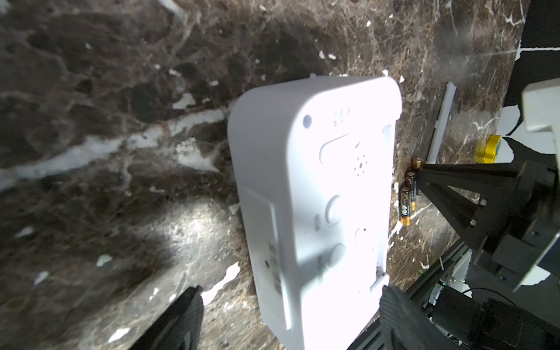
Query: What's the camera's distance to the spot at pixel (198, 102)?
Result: 99 mm.
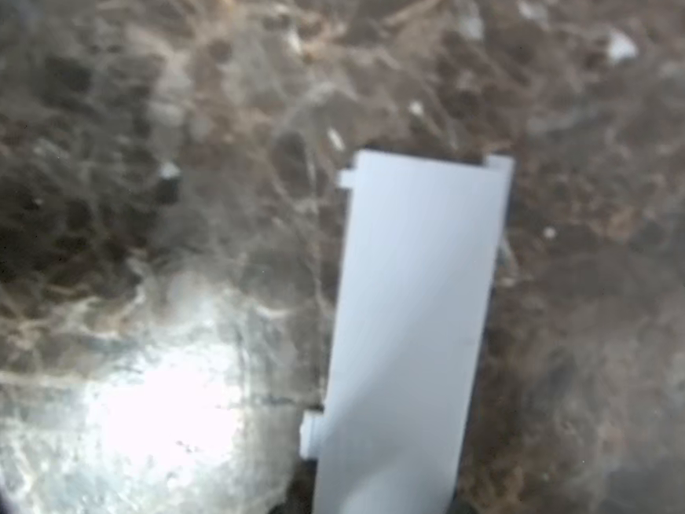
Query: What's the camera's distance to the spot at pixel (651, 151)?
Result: 79 mm.
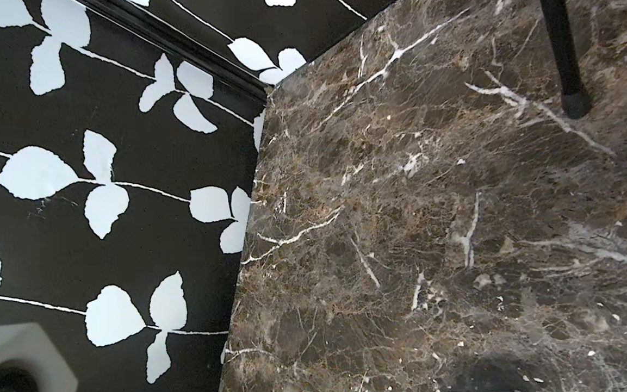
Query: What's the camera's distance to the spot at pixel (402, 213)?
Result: 436 mm.
